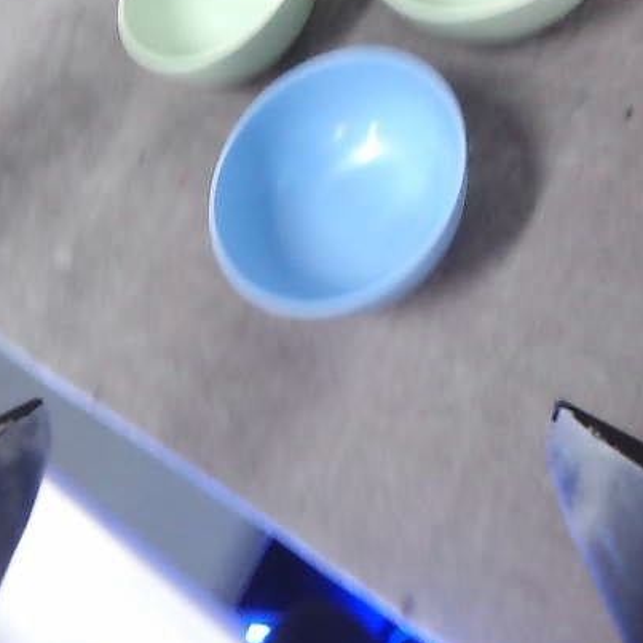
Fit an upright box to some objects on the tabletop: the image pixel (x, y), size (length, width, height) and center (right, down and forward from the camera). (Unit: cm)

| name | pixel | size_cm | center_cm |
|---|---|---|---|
| blue bowl | [342, 185] | [14.1, 13.2, 5.8] | [1.3, -6.3, 36.9] |

